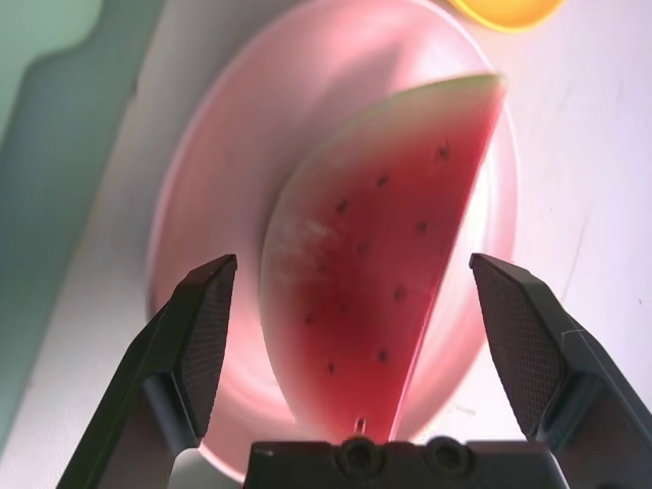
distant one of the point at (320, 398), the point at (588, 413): The point at (320, 398).
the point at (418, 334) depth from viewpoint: 103 millimetres.
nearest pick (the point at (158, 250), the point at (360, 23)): The point at (158, 250).
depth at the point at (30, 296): 108 millimetres.
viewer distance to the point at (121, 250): 120 millimetres.
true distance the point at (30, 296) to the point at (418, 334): 105 millimetres.
